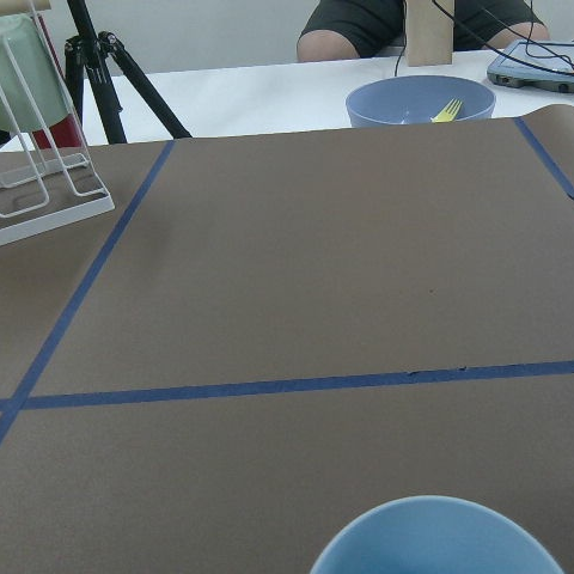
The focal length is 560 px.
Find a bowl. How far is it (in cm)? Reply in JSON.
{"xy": [400, 101], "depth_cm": 79.9}
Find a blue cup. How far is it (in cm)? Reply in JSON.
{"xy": [417, 535], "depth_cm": 17.8}
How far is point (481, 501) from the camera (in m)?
0.264
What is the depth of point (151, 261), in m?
0.445
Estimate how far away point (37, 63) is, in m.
0.474
